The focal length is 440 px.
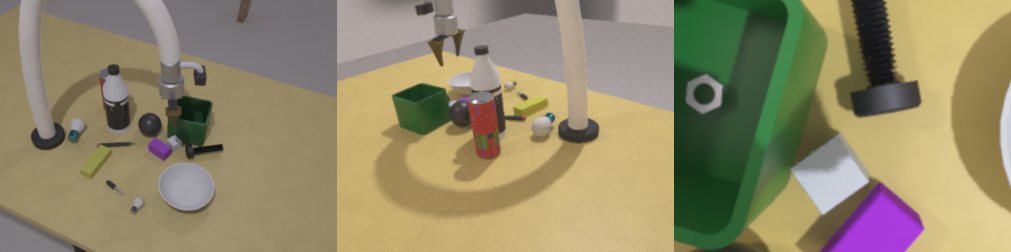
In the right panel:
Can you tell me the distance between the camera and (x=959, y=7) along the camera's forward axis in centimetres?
25.0

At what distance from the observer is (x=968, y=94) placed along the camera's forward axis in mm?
253

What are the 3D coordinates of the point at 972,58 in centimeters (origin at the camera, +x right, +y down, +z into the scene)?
(7.7, -4.0, 25.1)

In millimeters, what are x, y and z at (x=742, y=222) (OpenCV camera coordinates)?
(-39, 38, 178)

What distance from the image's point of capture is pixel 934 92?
0.254 metres

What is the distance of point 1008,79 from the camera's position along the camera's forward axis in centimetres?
25.0

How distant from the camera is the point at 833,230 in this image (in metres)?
0.264

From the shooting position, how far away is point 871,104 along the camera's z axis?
8.72 inches

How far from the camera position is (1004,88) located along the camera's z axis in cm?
25.1

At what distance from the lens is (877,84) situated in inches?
8.99

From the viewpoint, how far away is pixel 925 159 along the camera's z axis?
257 mm

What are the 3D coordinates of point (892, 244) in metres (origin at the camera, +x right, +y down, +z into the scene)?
(0.027, 0.062, 0.230)
